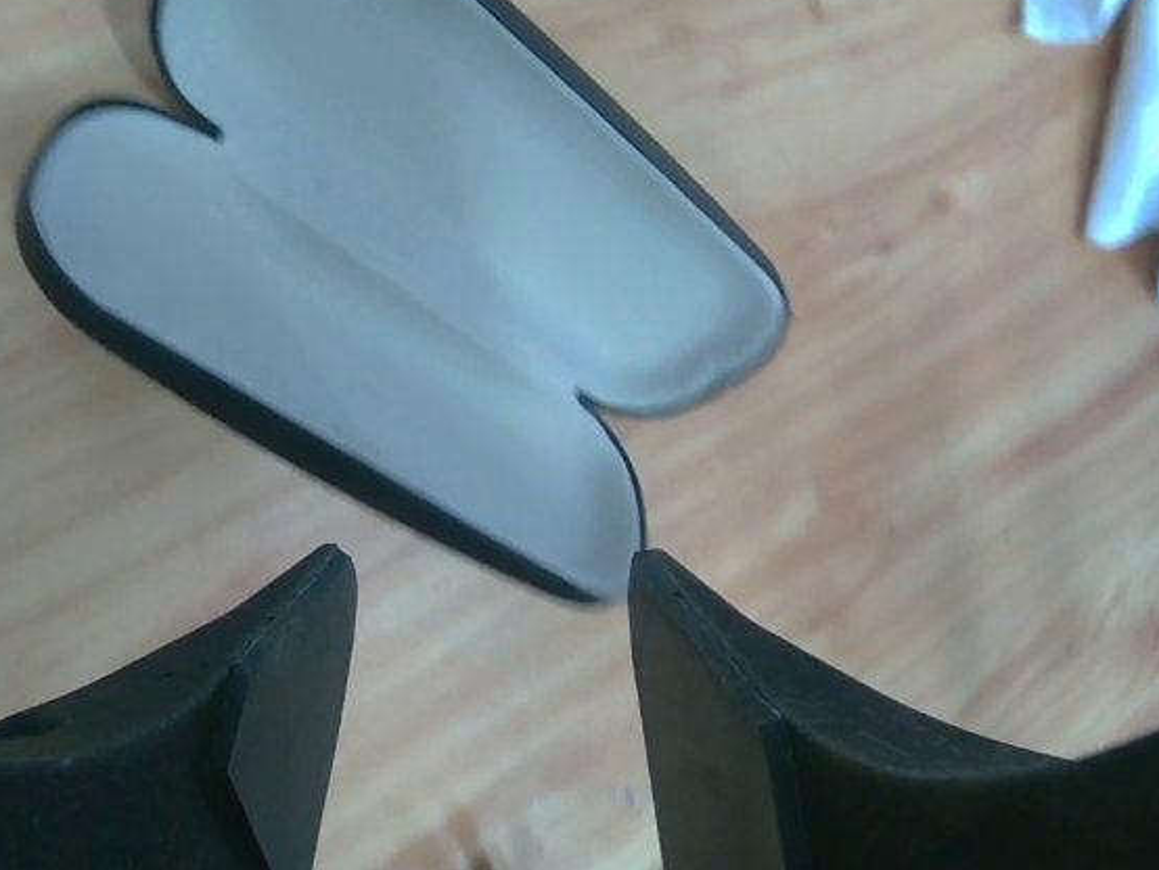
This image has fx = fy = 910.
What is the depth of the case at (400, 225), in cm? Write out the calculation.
True span ≈ 15.1 cm
Opposite edges: (171, 81), (686, 405)
Apparent span = √((686 − 171)² + (405 − 81)²) = 608 px
Distance = focal length × true span ÷ apparent span = 910 × 15.1 ÷ 608 = 22.6 cm
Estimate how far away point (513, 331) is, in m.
0.234
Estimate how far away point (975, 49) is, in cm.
29.6
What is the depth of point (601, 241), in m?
0.229
